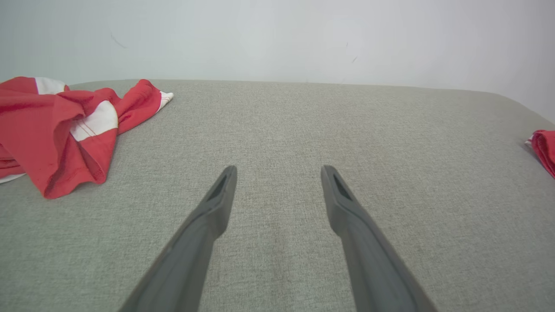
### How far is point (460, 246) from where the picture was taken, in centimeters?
About 19 centimeters from the camera.

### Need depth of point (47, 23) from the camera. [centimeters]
Looks like 41 centimeters.

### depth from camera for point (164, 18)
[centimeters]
Close to 43 centimeters.

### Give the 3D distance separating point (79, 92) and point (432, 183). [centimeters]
Somewhere around 41 centimeters.

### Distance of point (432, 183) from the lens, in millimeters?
I'd say 229 millimeters.

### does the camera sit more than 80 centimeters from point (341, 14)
no

